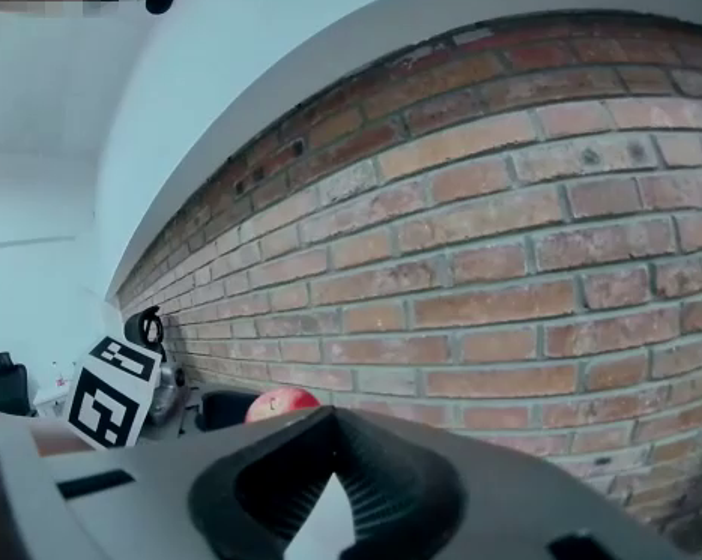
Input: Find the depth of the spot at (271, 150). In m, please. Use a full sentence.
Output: The z-distance from the camera to the spot at (271, 150) is 0.44 metres.
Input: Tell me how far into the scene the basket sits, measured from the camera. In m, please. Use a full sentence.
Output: No basket in view, so I can't say.
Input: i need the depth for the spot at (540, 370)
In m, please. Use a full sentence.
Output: The z-distance from the camera to the spot at (540, 370) is 0.25 metres.
